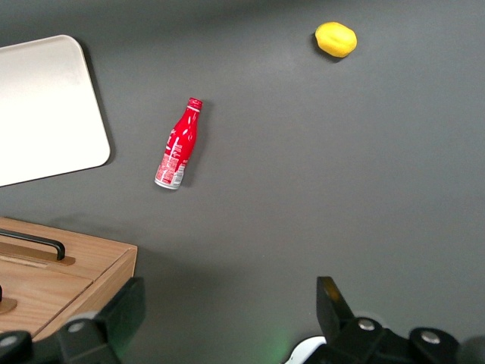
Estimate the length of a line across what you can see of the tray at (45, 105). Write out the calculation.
Actual span ≈ 27.3 cm
Opposite edges: (30, 42), (57, 175)
Span in the image = √((57 - 30)² + (175 - 42)²) = 136 px
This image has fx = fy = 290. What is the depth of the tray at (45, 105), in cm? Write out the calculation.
Distance from the camera = focal length · actual span / span in the image = 290 · 27.3 / 136 = 58.2 cm
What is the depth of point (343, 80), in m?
0.610
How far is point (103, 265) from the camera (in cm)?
54.9
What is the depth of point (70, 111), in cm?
61.0
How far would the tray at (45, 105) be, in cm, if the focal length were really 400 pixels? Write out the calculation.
Distance from the camera = focal length · actual span / span in the image = 400 · 27.3 / 136 = 80.3 cm
